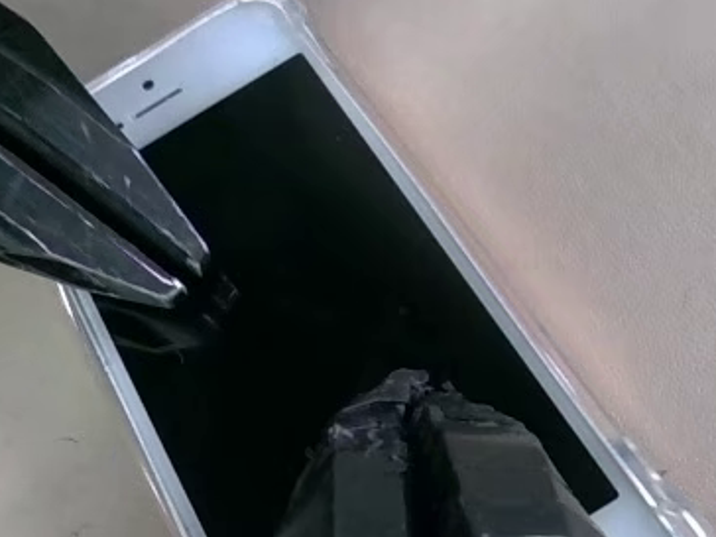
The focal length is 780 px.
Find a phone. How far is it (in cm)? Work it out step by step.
Pixel: (351, 270)
Endpoints: (176, 527), (492, 283)
Size in the image = √((492 - 176)² + (527 - 283)²) = 399 px
True size ≈ 5.8 cm
Depth = focal length × true size / size in the image = 780 × 5.8 / 399 = 11.3 cm
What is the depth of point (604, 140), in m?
0.112
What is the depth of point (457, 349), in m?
0.108
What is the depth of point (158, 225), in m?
0.103
